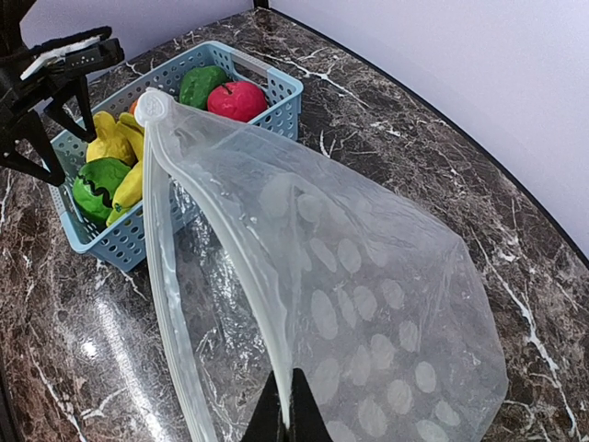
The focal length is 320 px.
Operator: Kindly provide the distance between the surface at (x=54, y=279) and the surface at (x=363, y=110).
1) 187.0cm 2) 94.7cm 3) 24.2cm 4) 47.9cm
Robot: 4) 47.9cm
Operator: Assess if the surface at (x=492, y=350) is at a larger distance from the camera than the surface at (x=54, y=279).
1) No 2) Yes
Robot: 1) No
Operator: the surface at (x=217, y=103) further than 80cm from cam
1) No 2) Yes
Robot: 1) No
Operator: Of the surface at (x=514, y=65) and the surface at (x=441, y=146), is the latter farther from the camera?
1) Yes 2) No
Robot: 1) Yes
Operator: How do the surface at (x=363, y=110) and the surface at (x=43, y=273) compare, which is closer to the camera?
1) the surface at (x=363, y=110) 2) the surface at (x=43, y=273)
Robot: 2) the surface at (x=43, y=273)
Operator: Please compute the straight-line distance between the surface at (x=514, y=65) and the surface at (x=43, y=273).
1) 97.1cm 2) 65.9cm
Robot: 2) 65.9cm
